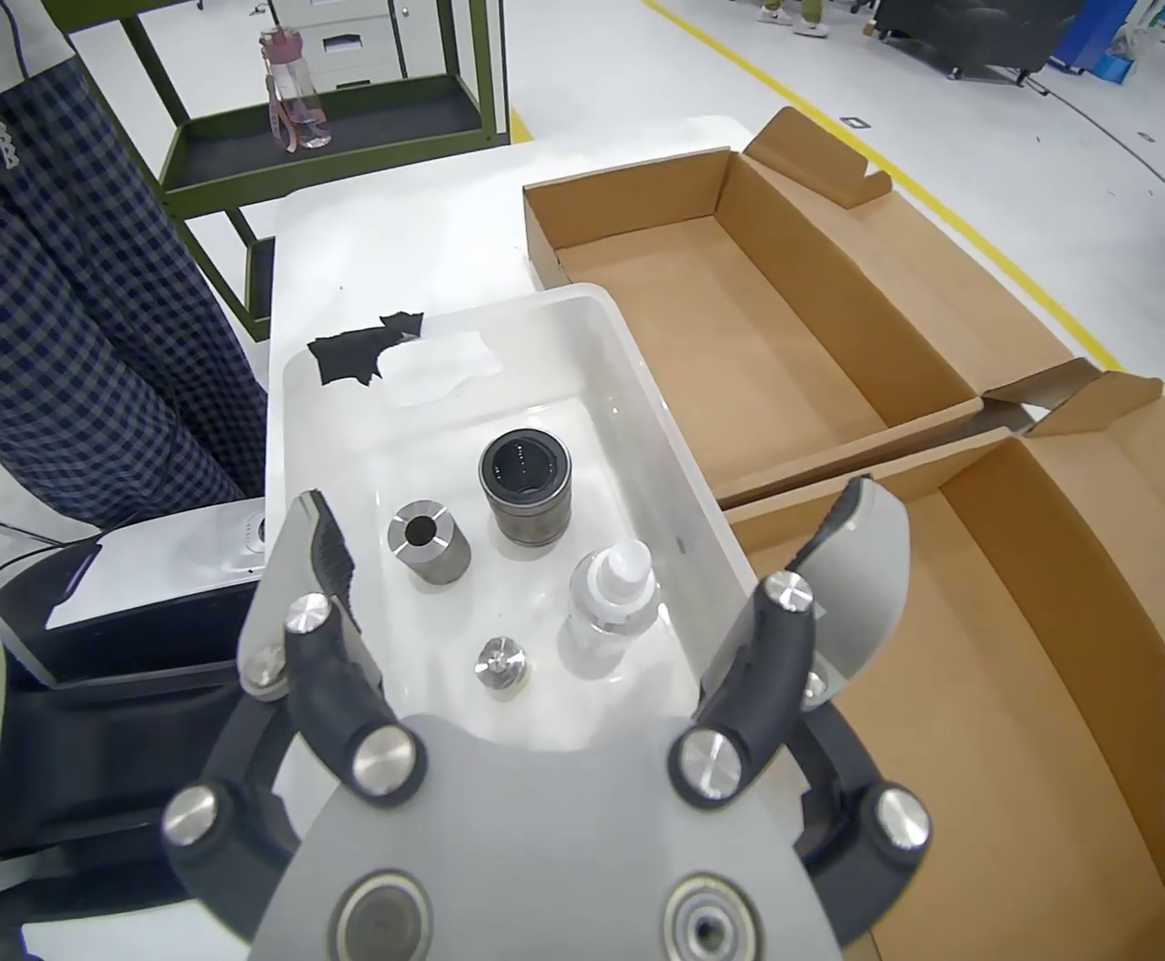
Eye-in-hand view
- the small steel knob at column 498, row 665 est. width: 0.026 metres
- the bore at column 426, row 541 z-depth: 0.258 metres
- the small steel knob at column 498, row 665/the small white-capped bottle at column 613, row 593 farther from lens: the small steel knob
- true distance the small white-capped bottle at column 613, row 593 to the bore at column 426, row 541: 0.143 metres
